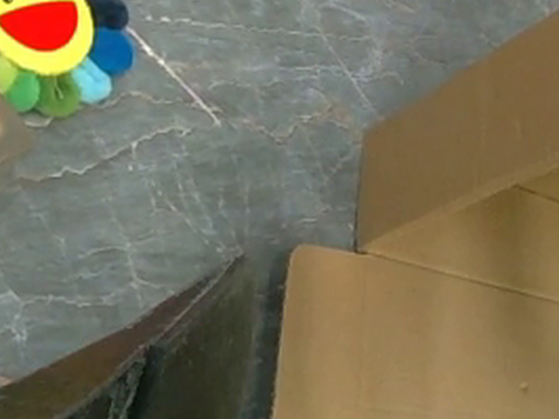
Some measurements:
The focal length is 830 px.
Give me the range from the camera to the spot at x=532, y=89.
roughly 29.3 centimetres
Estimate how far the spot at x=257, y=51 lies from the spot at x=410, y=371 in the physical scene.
roughly 16.2 centimetres
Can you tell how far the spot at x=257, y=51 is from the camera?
roughly 38.3 centimetres
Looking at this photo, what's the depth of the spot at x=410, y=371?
roughly 37.4 centimetres
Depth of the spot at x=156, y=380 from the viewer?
roughly 10.2 centimetres
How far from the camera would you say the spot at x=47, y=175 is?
roughly 32.3 centimetres
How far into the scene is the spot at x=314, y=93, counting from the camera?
roughly 39.2 centimetres
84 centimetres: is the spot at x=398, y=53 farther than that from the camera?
no
